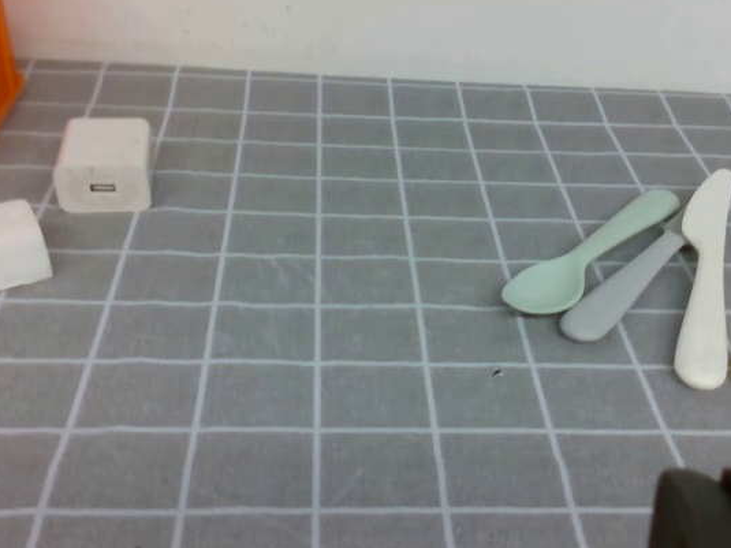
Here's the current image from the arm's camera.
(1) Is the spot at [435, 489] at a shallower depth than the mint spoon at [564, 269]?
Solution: Yes
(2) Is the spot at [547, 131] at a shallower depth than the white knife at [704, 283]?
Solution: No
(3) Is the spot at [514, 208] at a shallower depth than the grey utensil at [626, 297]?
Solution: No
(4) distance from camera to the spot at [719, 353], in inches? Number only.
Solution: 17.1
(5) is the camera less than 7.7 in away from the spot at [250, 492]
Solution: No
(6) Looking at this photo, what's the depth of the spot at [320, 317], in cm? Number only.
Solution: 44.6
